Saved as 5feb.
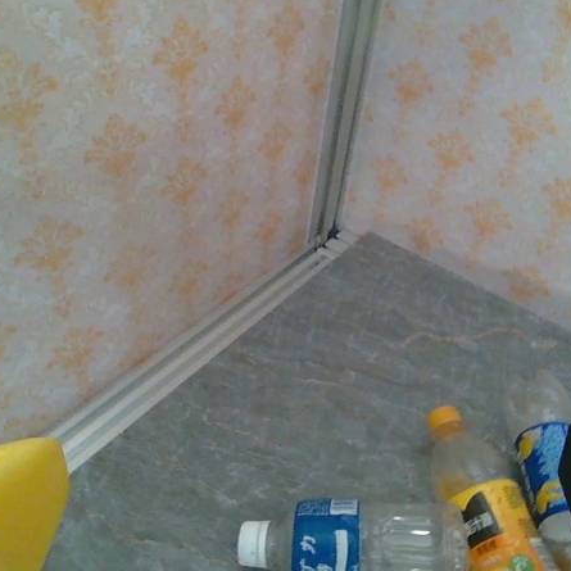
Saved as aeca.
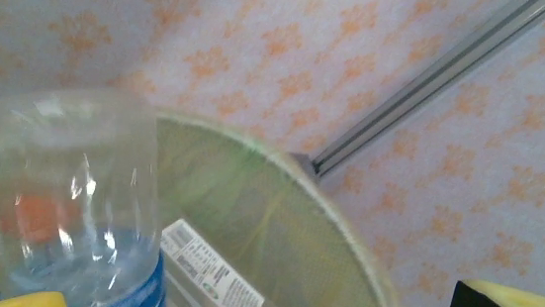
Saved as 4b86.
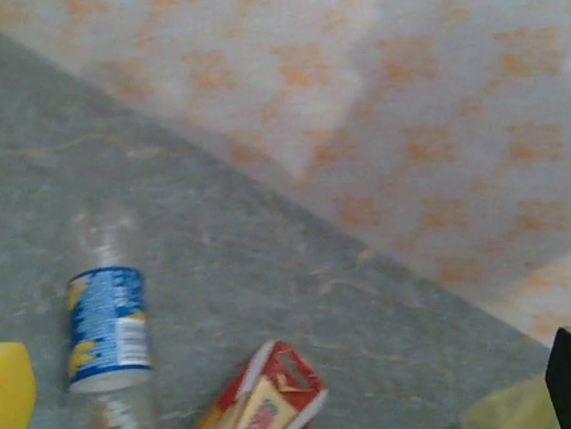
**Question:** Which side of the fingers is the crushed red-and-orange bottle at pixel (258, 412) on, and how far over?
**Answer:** left 21 millimeters

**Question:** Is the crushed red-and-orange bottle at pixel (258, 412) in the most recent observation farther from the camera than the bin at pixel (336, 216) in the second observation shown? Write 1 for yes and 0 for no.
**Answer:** 1

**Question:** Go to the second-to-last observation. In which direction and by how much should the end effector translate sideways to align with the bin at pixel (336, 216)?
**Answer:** right 53 millimeters

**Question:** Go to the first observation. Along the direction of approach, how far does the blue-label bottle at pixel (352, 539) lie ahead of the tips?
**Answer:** 157 millimeters

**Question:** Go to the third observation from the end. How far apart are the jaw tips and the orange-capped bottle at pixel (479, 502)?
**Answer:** 346 millimeters

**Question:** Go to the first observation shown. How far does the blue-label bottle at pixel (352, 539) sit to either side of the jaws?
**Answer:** right 28 millimeters

